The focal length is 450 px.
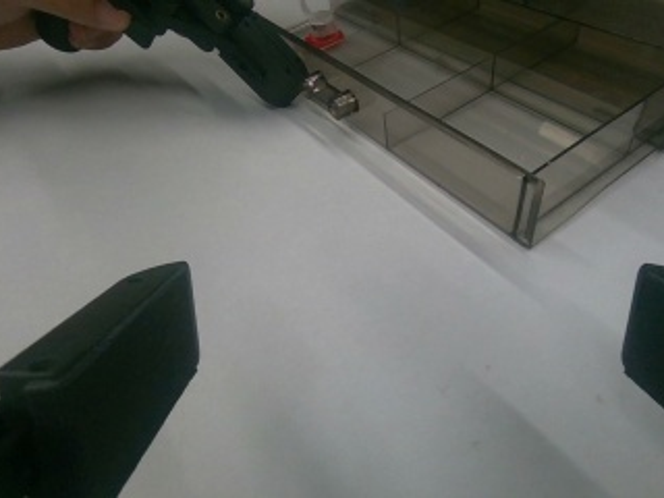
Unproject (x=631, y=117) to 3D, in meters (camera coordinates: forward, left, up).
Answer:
(0.149, -0.103, 0.045)

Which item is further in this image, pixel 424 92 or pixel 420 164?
pixel 424 92

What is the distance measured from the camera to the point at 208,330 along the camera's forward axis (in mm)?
147

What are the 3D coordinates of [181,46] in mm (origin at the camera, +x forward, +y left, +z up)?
(299, 98, 132)

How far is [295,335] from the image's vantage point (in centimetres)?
14.2

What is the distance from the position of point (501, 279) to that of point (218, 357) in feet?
0.306

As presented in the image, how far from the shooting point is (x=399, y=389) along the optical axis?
125mm

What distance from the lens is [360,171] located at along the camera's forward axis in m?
0.192

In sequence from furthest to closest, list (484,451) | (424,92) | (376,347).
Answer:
(424,92), (376,347), (484,451)

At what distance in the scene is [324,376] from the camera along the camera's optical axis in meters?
0.131

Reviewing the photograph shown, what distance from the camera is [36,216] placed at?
19.8cm

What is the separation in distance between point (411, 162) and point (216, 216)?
83 millimetres

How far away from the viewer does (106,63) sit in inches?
11.63

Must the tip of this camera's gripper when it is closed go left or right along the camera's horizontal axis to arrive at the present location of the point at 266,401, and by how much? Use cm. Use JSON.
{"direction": "left", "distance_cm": 3.4}

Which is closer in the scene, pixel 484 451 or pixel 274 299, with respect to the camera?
pixel 484 451

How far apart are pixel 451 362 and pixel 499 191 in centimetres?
6.3

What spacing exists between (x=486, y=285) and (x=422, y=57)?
0.162 metres

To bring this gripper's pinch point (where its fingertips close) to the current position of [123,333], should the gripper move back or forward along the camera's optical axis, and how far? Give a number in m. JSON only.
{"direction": "back", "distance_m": 0.050}

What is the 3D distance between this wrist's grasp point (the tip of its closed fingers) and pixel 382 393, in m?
0.037

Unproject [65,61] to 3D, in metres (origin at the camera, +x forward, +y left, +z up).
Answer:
(0.305, 0.175, 0.124)

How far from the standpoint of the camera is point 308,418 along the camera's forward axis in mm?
124

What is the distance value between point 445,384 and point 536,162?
0.352 ft

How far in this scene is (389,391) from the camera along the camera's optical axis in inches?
4.94

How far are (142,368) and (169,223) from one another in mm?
128

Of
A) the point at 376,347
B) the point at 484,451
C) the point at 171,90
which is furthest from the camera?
the point at 171,90

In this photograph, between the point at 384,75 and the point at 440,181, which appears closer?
the point at 440,181

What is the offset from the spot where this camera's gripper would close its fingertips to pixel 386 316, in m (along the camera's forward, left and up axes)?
(0.030, -0.002, -0.015)
